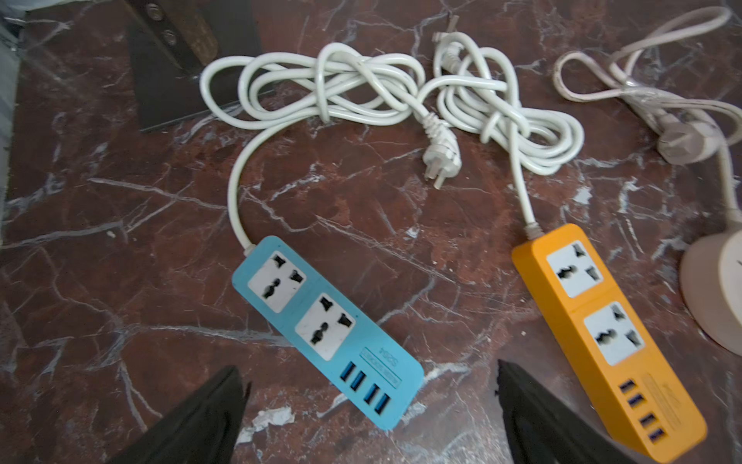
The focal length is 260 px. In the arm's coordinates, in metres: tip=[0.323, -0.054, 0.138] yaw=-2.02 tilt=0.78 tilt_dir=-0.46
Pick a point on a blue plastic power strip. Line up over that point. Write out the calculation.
Blue plastic power strip: at (372, 369)
Where the gripper would land: (368, 349)
Offset right in the picture: about 0.003 m
Offset up in the picture: about -0.013 m
Picture right, in the arm's axes = (cos(yaw), sin(yaw)) = (cos(-2.02), sin(-2.02)) = (-0.434, -0.901)
Picture up, in the arm's axes = (-sin(yaw), cos(yaw)) = (0.901, -0.434)
Move = offset right * picture right + offset up * picture up = 0.003 * (-0.434, -0.901) + (-0.013) * (0.901, -0.434) = (-0.013, 0.003) m
New position = tip + move = (0.323, -0.054) + (-0.013, 0.003) = (0.310, -0.051) m
Length of the move = sqrt((-0.013)^2 + 0.003^2) = 0.013 m
Lined up to begin with (within 0.02 m)? 0.013 < 0.02, so yes
